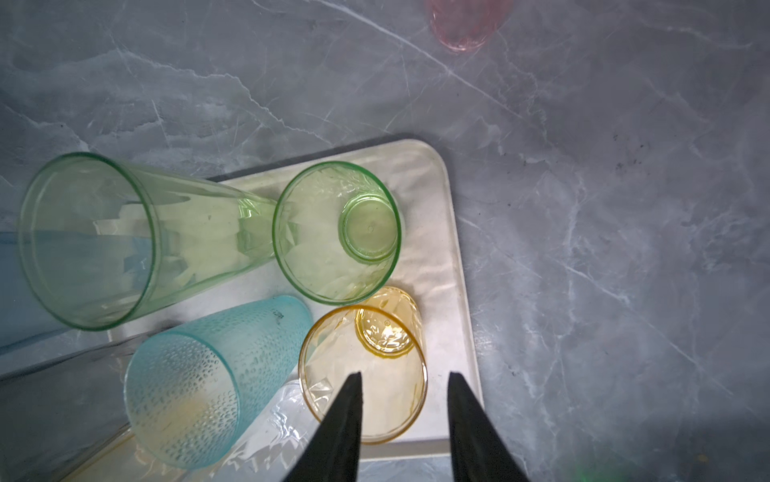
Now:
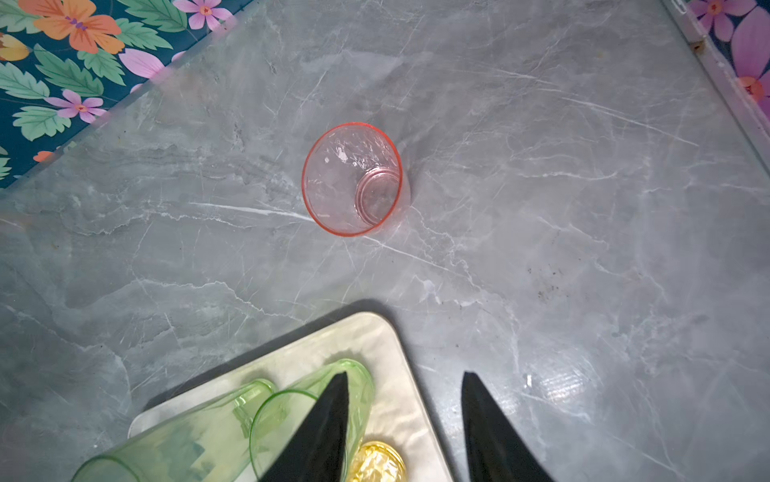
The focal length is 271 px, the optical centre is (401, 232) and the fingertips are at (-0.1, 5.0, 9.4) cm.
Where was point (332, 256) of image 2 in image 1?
[383, 72]
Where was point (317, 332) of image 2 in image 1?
[348, 154]
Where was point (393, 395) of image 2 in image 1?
[423, 243]
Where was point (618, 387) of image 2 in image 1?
[669, 277]
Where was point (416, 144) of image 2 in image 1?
out of view
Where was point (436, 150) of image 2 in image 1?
out of view
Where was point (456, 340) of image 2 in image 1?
[510, 198]
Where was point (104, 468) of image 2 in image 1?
[100, 172]
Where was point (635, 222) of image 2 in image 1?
[751, 106]
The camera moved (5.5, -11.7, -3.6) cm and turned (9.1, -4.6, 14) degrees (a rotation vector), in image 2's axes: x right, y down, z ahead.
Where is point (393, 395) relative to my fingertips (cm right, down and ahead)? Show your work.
In image 1: (423, 243)
Lens distortion: small, but non-square pixels can throw off triangulation
Depth by eye: about 27.9 cm
Right of the camera: about -0.9 cm
Down from the camera: about 15.8 cm
From the fingertips = (right, down, depth) - fingertips = (-0.9, 15.8, 27.9) - (-0.1, 5.0, 9.4) = (-0.8, 10.8, 18.5) cm
Would the fingertips close on that exact spot? no
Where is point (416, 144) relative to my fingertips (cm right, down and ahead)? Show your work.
In image 1: out of view, so can't triangulate
Depth by eye: about 29.2 cm
Right of the camera: about 1.6 cm
Down from the camera: about -8.9 cm
From the fingertips = (right, down, depth) - fingertips = (1.6, -8.9, 29.2) - (-0.1, 5.0, 9.4) = (1.7, -13.9, 19.8) cm
Would the fingertips close on that exact spot? no
